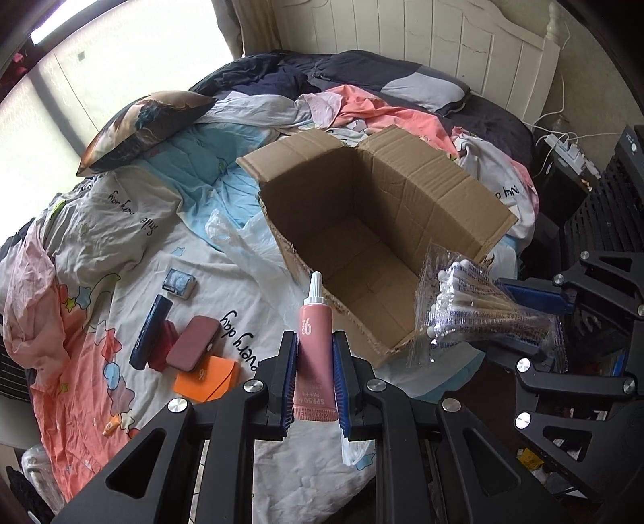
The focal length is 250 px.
Operator: How far into the scene is the spot at <304, 273>, counting from the camera?
a) 17.6 in
b) 10.2 in
c) 52.9 in
d) 30.5 in
Robot: b
Operator: Work out how far the spot at <287, 107> is from the camera's viewpoint.
a) 23.4 in
b) 12.5 in
c) 44.0 in
Robot: a
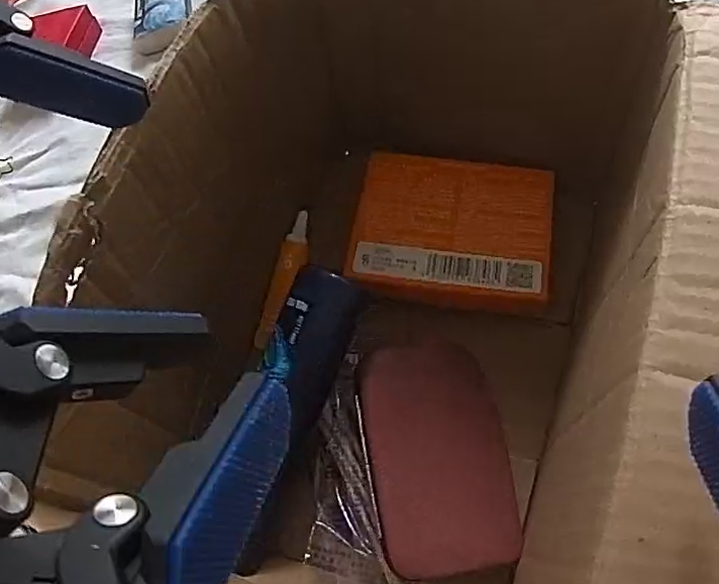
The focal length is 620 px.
Operator: How far into the scene is the spot at <231, 159>, counting from the camera?
a) 6.1 in
b) 2.3 in
c) 10.1 in
d) 3.7 in
Robot: c
Operator: Work out how far the spot at <703, 411> is from the camera's viewpoint.
a) 2.7 in
b) 4.0 in
Robot: b
